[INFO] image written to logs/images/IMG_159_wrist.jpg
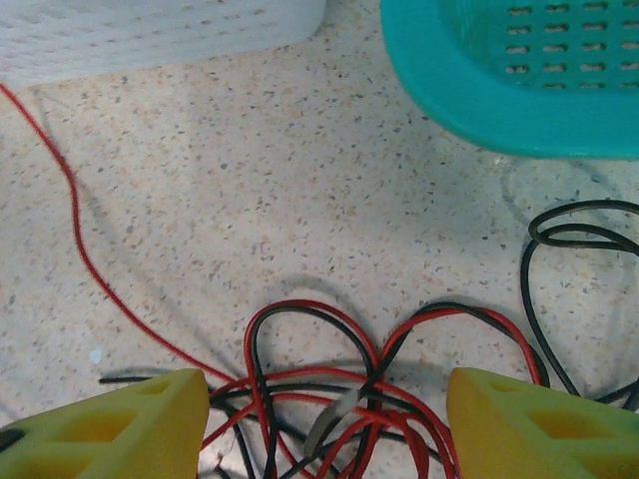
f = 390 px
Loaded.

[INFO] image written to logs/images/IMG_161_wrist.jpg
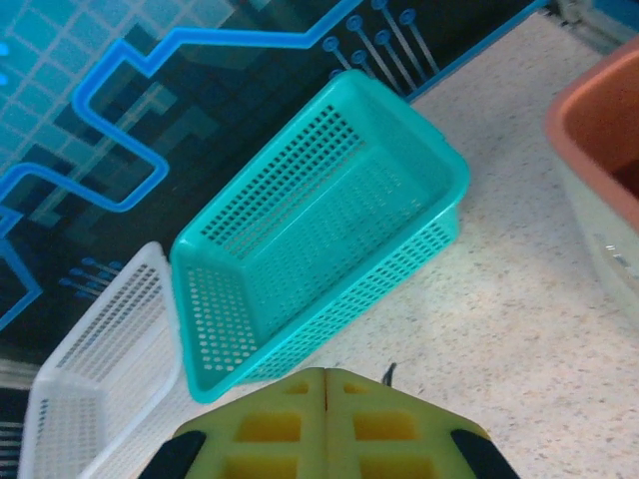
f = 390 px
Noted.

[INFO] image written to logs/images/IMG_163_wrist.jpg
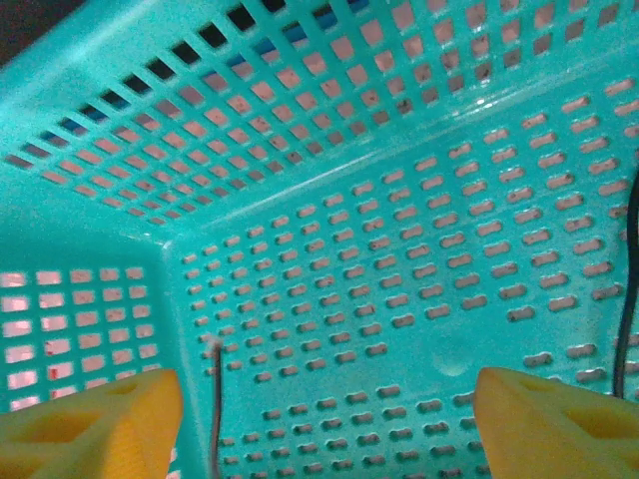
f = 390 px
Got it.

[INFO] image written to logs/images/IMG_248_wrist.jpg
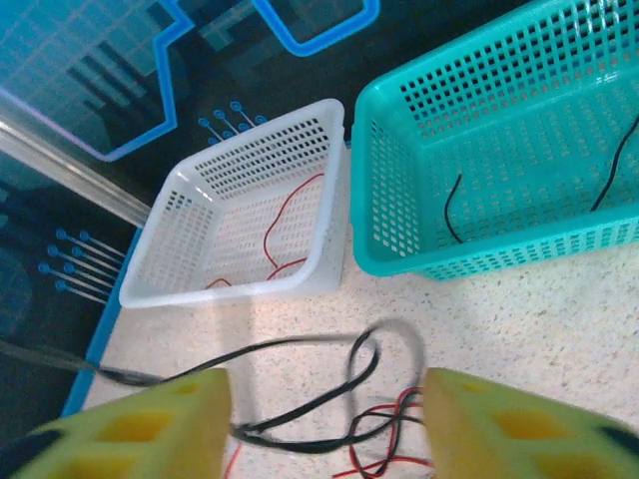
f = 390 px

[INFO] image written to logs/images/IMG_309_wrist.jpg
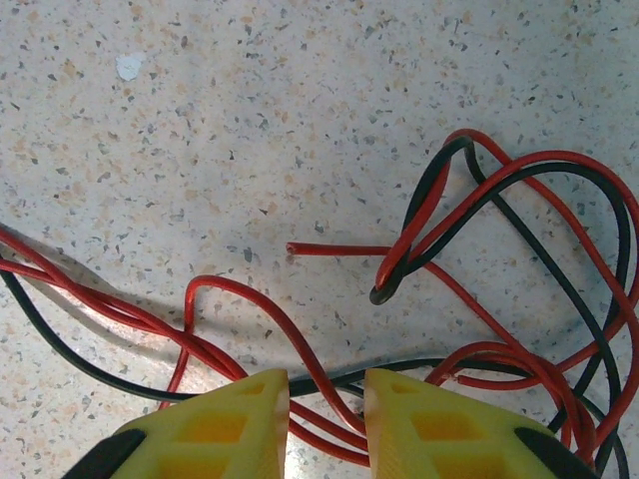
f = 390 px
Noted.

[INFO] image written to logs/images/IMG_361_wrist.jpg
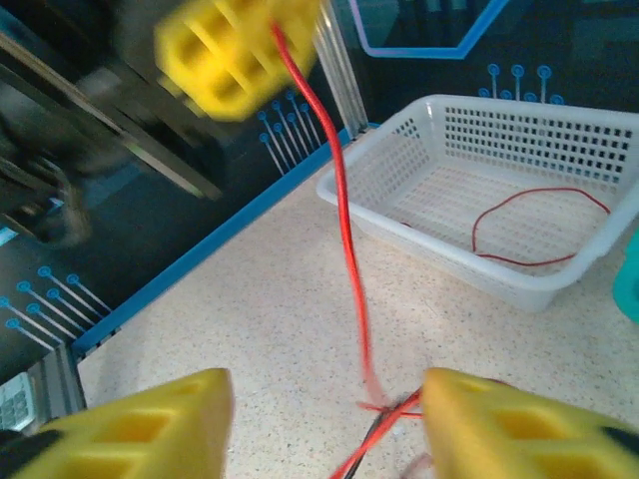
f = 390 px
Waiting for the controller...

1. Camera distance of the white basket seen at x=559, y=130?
48.2 cm.
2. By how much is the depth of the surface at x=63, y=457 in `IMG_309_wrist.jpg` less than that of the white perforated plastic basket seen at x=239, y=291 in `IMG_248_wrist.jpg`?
27.4 cm.
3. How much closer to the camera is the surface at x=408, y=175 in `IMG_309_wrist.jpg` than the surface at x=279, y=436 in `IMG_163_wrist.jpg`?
4.9 cm.
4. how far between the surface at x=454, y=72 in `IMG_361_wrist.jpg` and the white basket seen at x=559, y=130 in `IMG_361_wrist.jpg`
20.7 cm.
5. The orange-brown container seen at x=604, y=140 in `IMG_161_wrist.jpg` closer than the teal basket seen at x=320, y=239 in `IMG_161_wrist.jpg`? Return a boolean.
True
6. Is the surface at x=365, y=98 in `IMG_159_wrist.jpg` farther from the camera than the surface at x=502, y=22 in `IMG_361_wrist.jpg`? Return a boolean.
False
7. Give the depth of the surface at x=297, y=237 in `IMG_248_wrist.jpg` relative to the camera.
55.4 cm.
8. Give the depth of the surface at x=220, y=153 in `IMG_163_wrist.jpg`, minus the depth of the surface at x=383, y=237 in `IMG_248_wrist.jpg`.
-21.2 cm.
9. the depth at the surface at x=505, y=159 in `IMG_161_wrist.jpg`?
41.5 cm.
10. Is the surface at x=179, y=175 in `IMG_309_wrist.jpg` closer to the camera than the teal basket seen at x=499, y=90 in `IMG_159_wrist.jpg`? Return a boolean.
False
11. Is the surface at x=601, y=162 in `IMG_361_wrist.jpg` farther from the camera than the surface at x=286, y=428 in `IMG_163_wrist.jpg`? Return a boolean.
True
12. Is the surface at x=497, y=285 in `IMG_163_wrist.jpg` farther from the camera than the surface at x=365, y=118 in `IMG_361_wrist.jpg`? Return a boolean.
False
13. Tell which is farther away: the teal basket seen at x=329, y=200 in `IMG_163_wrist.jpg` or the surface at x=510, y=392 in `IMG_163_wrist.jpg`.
The teal basket seen at x=329, y=200 in `IMG_163_wrist.jpg`.
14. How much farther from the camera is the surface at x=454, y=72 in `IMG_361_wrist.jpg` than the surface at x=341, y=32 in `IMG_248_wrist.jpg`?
14.1 cm.
